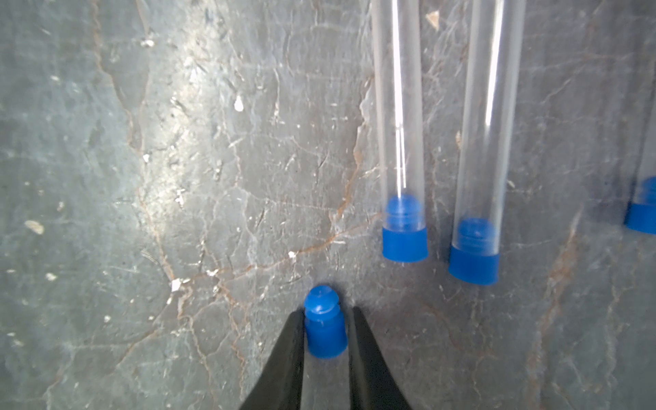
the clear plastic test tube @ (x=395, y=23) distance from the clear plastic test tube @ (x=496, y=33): 38 millimetres
